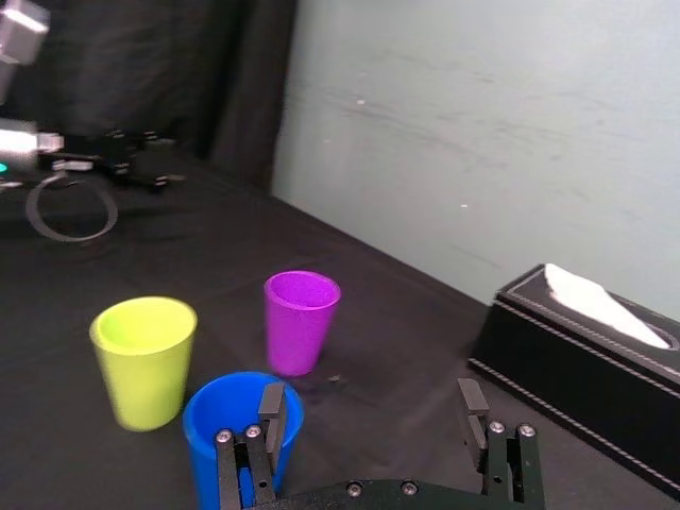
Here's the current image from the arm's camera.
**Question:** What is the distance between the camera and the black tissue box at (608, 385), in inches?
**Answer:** around 13.7 in

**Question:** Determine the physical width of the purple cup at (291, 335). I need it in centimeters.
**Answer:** around 5.5 cm

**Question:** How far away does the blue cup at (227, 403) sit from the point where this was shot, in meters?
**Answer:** around 0.265 m

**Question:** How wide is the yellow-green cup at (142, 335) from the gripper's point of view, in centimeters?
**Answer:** around 5.9 cm

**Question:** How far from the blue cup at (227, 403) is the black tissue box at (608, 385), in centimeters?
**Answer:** around 30.8 cm

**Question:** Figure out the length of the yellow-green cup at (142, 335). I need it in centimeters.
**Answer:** around 9.4 cm

